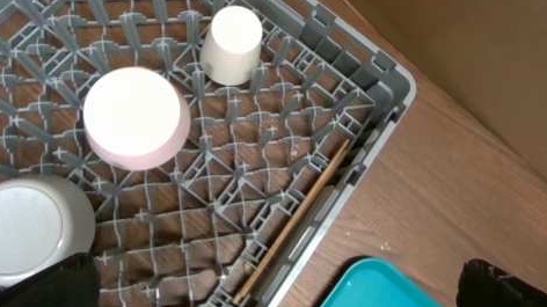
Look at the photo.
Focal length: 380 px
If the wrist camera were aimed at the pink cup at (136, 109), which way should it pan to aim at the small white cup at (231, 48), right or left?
Right
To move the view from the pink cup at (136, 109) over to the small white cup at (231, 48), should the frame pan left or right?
Right
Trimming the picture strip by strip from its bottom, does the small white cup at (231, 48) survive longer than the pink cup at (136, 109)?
Yes
